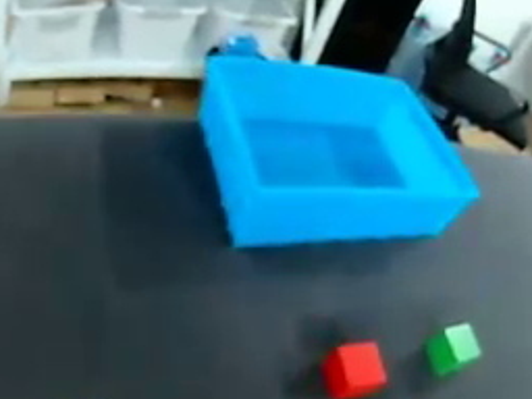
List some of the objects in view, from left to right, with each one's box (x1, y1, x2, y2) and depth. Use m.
- brown cardboard box: [4, 83, 56, 110]; 1.306 m
- brown cardboard box: [54, 83, 106, 108]; 1.380 m
- blue plastic bin: [200, 56, 478, 247]; 0.428 m
- green cube: [426, 324, 482, 376]; 0.318 m

